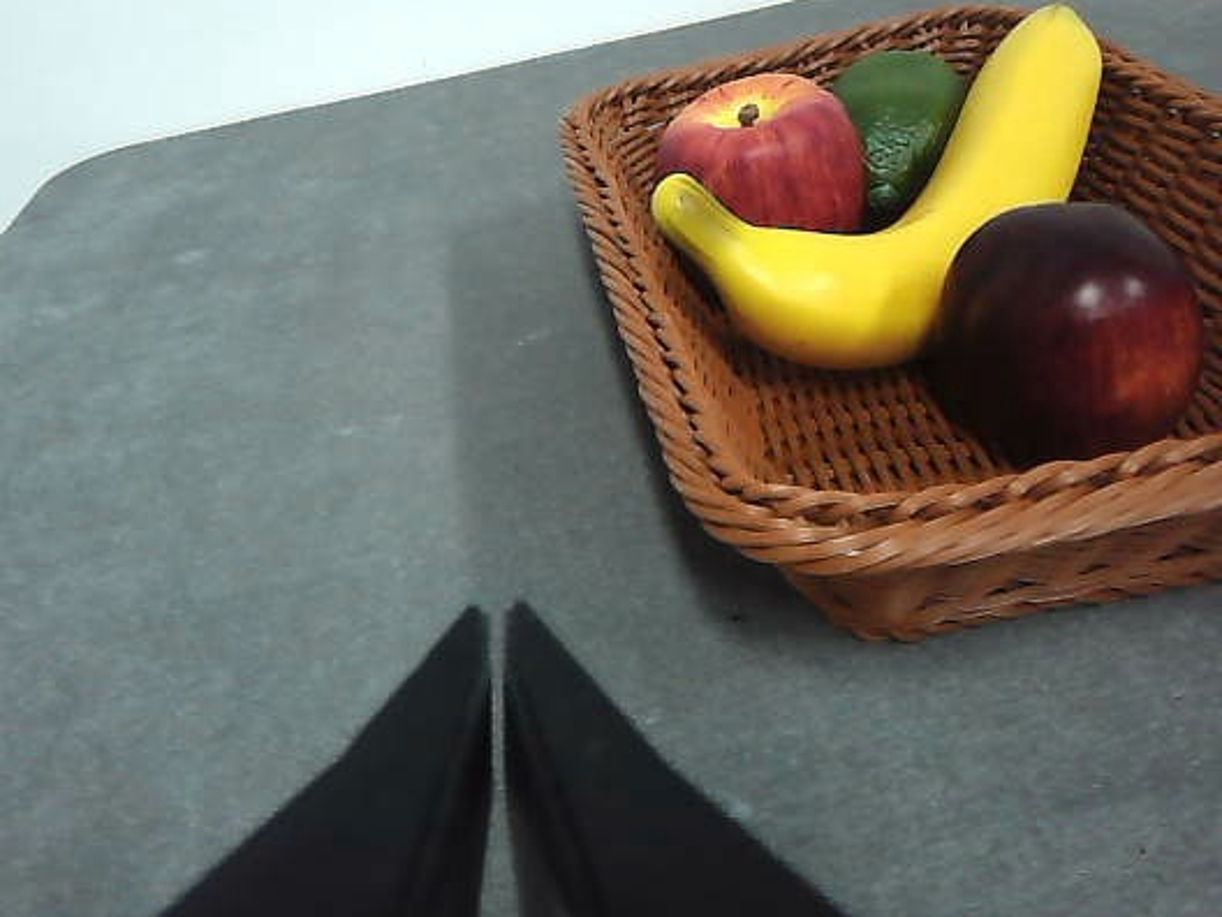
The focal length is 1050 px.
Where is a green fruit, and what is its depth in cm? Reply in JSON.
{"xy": [901, 93], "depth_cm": 37.5}
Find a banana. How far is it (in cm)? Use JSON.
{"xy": [822, 299], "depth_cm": 29.5}
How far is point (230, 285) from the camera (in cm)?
50.1
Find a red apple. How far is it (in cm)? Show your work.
Location: (771, 144)
Edge pixels: (658, 152), (862, 152)
Size in pixels = 862 - 658 = 204 px
Physical size: about 6.5 cm
Depth = focal length * physical size / size in pixels = 1050 * 6.5 / 204 = 33.5 cm
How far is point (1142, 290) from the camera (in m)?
0.247
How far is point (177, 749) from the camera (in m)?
0.271
